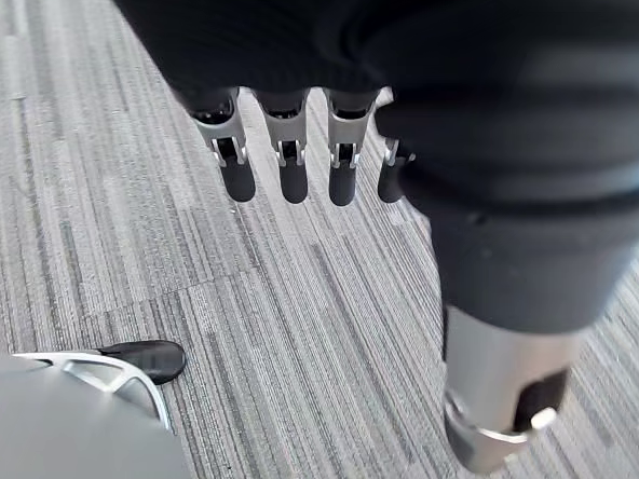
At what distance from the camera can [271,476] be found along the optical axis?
489mm

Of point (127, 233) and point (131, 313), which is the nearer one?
point (131, 313)

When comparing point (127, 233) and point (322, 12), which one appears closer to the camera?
point (322, 12)

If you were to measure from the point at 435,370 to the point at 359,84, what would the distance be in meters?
0.666

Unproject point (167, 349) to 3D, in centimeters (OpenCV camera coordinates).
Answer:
(-23.8, 17.3, 51.6)

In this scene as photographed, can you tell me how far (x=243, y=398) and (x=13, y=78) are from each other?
0.773m

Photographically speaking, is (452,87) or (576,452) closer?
(452,87)

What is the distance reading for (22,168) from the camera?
0.606m

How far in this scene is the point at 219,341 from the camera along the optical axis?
0.554 meters

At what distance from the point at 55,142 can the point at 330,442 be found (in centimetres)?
73.9

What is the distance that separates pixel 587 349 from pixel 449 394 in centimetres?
86.8

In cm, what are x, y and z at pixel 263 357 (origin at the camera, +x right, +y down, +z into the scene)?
(-9.6, 20.4, 55.9)

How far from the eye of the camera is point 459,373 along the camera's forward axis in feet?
0.354

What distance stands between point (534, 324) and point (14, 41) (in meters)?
1.044

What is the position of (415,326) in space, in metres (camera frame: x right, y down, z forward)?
(0.195, 0.177, 0.655)

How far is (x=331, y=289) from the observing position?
64.4cm

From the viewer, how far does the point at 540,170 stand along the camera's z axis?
4.6 centimetres

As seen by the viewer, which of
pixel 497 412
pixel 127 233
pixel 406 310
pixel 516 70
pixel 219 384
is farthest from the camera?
pixel 406 310

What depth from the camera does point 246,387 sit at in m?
0.533

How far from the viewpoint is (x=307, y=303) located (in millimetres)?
619

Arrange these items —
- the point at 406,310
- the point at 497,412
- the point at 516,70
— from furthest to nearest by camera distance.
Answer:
the point at 406,310
the point at 497,412
the point at 516,70

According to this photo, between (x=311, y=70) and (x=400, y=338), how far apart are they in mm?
639

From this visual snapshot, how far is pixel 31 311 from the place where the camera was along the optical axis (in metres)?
0.513
